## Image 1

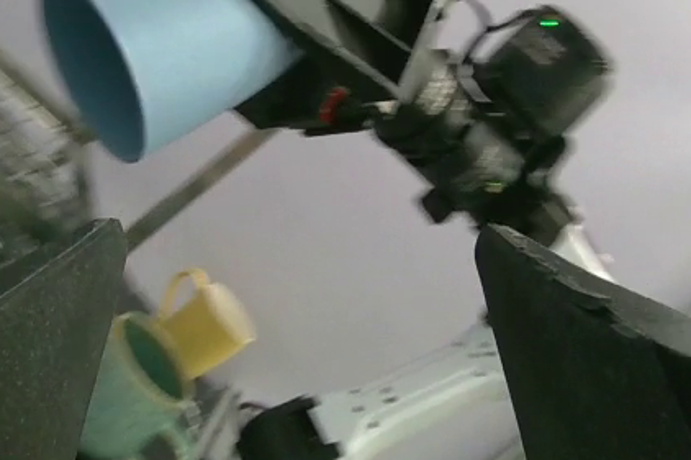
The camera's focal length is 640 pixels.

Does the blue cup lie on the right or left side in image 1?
Left

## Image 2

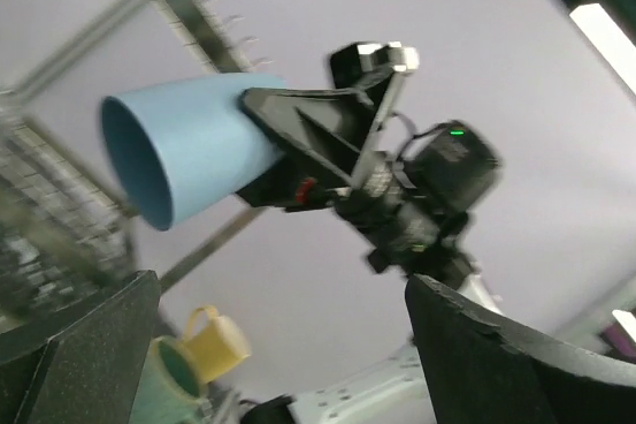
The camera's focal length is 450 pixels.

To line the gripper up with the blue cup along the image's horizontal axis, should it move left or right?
Left

